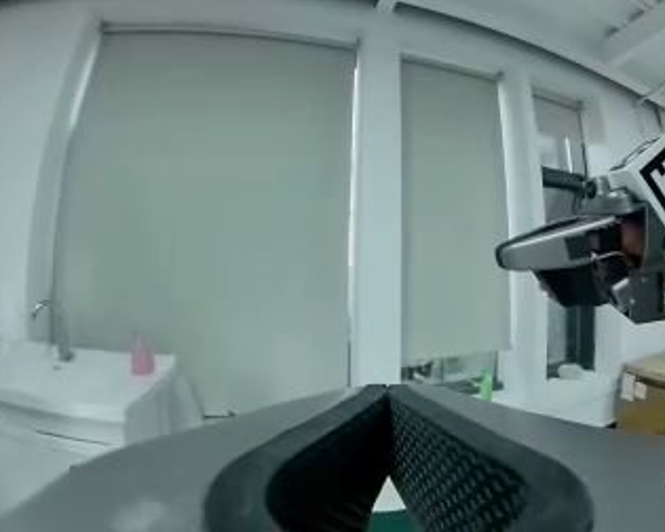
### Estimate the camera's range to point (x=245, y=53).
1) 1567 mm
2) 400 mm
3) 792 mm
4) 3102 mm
1

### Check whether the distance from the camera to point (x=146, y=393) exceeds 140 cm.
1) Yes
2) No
2

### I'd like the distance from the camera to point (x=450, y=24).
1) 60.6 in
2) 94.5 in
1

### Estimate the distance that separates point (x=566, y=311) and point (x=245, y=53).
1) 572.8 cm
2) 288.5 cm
2

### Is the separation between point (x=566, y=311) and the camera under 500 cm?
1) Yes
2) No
1

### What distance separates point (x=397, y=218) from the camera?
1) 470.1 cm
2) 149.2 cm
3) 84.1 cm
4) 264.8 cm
2

